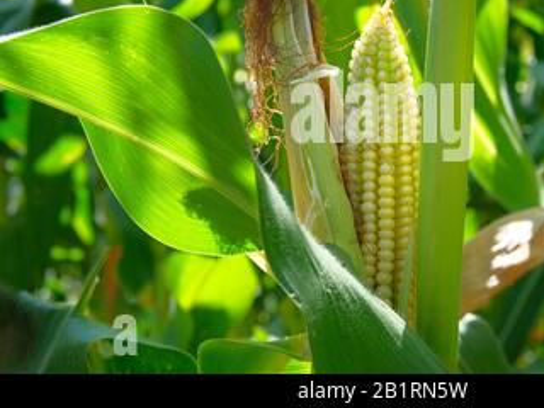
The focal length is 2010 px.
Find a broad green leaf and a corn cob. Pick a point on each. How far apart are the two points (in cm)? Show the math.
Broad green leaf: at (335, 301), depth ~ 109.3 cm
Corn cob: at (385, 158), depth ~ 123.7 cm
Offset across the image ~ 8.1 cm
Depth offset = 123.7 - 109.3 = 14.4 cm
Straight-line distance = sqrt(offset across the image**2 + depth offset**2) = sqrt(8.1**2 + 14.4**2) = 16.5 cm
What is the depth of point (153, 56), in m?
1.17
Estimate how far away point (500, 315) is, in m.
2.21
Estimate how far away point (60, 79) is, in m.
1.18
